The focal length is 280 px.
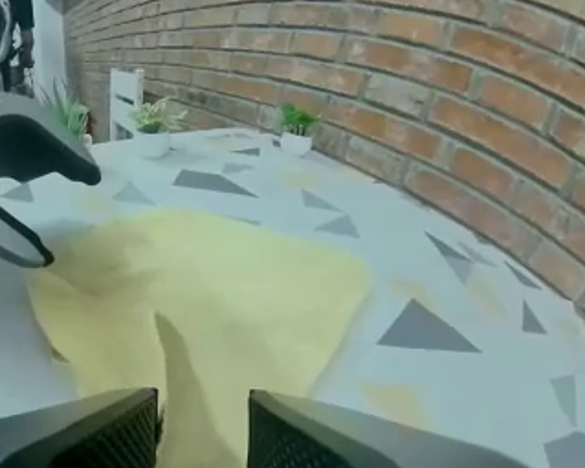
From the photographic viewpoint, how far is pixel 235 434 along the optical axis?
12.2 cm

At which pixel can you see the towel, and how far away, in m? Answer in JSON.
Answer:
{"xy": [215, 285], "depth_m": 0.211}

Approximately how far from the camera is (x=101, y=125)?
1335 millimetres

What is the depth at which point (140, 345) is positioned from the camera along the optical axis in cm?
14.4

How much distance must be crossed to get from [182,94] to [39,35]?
77.44 inches

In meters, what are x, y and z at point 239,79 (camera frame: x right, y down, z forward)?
(-0.117, -0.398, 0.662)

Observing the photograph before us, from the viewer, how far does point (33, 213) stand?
0.213 m

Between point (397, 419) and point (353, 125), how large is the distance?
19.60 inches

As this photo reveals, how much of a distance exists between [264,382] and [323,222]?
22.5 centimetres

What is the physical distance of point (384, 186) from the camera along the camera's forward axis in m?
0.530

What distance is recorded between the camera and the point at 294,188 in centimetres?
41.5

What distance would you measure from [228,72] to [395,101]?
43.9 centimetres

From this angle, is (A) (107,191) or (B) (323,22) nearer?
(A) (107,191)

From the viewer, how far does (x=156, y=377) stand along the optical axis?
0.433 ft

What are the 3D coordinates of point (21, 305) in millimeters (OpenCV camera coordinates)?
(-190, 50, 129)

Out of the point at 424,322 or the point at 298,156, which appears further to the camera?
the point at 298,156

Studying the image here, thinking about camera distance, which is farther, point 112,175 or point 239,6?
point 239,6

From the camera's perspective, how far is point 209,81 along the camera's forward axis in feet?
2.372
